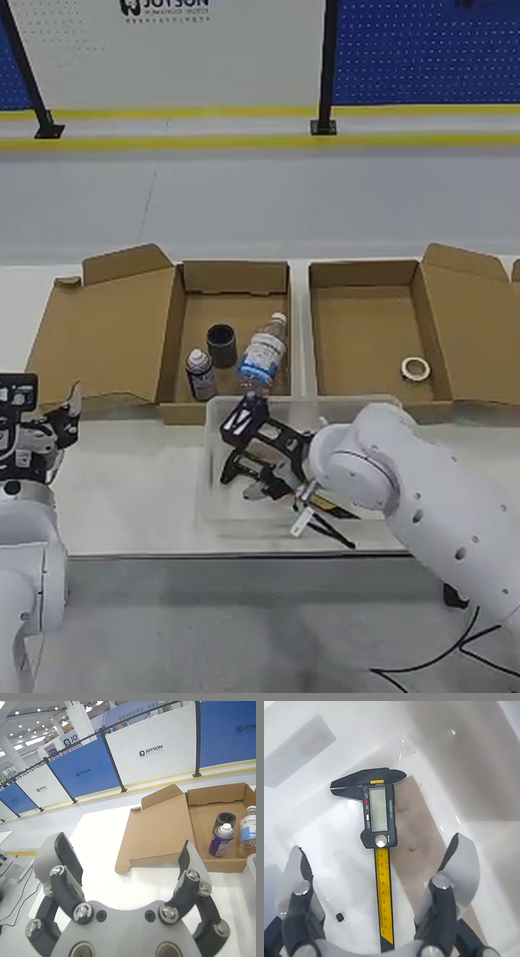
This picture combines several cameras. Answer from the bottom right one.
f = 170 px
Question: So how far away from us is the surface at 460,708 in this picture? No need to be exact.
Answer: 0.11 metres

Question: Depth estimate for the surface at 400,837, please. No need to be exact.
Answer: 0.18 metres

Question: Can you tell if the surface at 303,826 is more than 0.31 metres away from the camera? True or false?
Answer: false

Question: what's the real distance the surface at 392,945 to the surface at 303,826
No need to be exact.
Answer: 0.16 metres

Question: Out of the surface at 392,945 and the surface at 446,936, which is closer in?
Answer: the surface at 446,936

